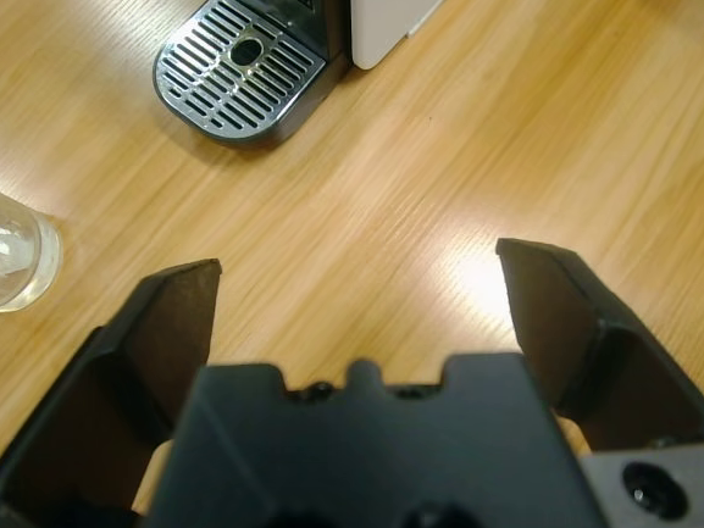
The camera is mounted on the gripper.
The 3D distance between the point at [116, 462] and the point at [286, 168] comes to 17.8 cm.
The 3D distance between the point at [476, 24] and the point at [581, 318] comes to 23.5 cm.
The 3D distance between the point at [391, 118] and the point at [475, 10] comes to 9.6 cm.
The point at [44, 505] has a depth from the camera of 5.4 cm.
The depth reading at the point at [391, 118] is 22.7 cm.
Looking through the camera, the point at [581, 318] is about 7.7 cm away.
